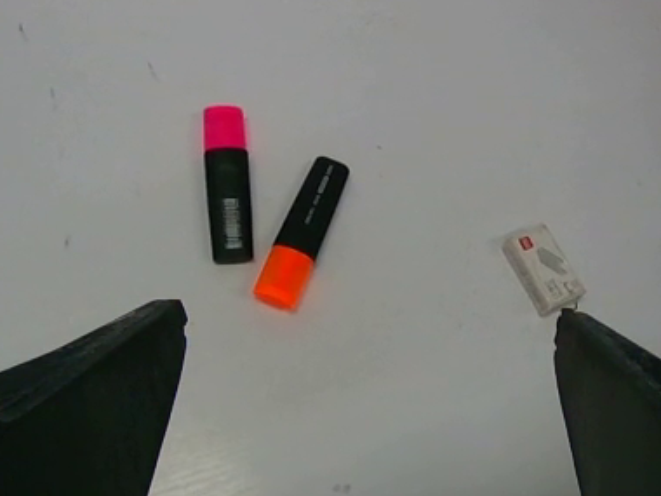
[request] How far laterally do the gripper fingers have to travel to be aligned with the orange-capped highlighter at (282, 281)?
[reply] 5.9 centimetres left
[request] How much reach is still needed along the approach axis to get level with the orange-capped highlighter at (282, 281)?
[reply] around 15.4 centimetres
